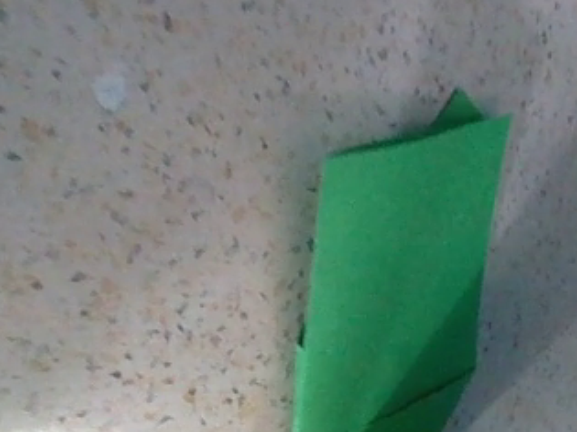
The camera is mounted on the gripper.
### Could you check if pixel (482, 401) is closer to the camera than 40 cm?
yes

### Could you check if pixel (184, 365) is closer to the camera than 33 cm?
yes

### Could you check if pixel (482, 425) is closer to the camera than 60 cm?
yes

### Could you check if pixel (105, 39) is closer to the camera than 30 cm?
yes

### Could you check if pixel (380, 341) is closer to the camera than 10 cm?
no

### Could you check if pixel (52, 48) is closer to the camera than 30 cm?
yes

